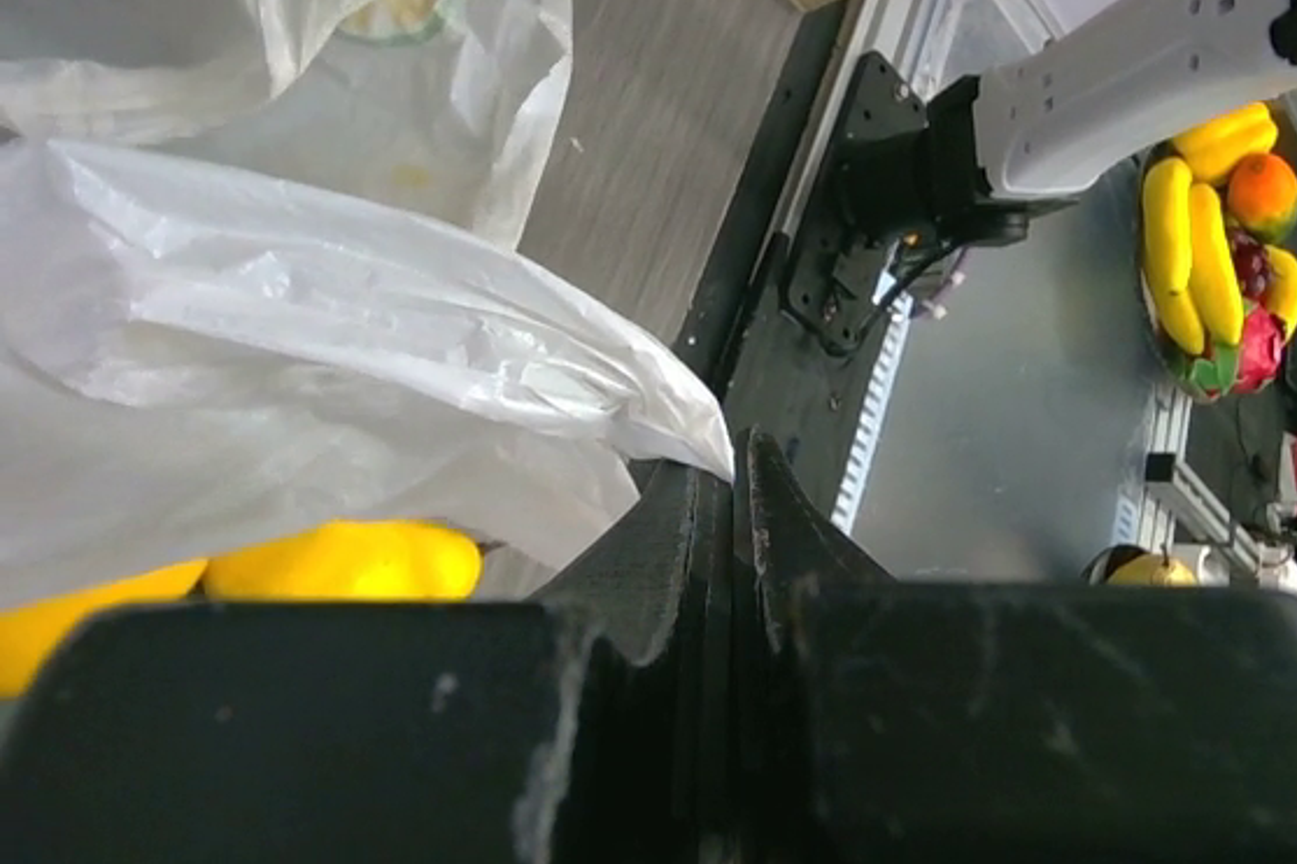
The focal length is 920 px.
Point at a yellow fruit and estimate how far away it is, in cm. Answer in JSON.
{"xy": [1214, 278], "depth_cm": 77.7}
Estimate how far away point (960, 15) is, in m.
0.70
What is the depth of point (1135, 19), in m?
0.34
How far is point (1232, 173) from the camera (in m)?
0.84
